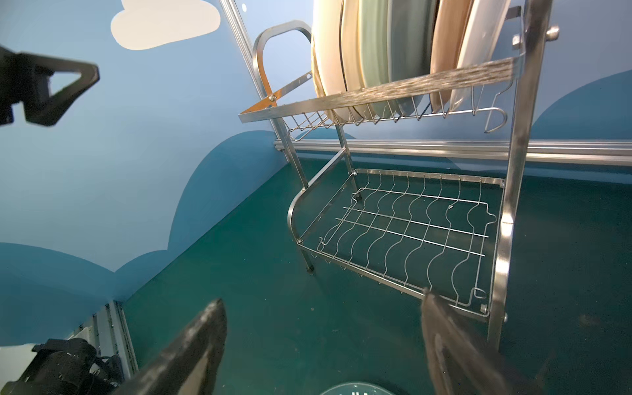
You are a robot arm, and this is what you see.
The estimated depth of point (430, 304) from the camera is nine centimetres.
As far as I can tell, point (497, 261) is twenty-three centimetres from the camera.
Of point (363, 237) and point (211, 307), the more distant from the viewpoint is point (363, 237).
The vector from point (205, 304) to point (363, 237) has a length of thirty-nine centimetres.
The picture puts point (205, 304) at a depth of fifty centimetres.
